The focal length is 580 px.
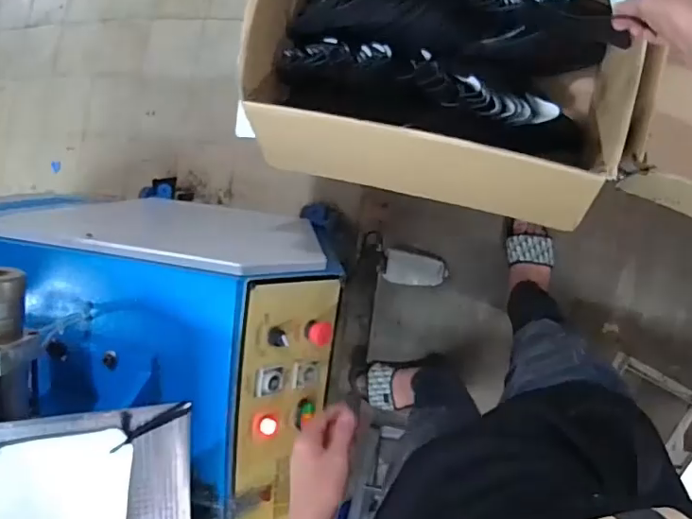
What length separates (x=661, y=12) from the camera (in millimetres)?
429

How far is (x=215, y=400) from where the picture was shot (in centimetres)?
80.8

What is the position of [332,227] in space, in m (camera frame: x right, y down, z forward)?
(-0.040, -0.091, 1.626)

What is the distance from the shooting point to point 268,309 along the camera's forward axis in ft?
2.776

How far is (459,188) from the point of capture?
2.308 feet

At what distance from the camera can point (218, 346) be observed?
31.59 inches

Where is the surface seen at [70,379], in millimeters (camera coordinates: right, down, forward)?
(-447, 171, 844)

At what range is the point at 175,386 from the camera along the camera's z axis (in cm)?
81.3

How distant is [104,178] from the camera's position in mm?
1911

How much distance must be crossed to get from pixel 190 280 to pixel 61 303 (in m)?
0.251

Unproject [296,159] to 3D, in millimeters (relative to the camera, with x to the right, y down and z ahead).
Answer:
(-65, -129, 739)

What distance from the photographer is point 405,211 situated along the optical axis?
149.5 cm

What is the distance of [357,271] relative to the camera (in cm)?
163.6
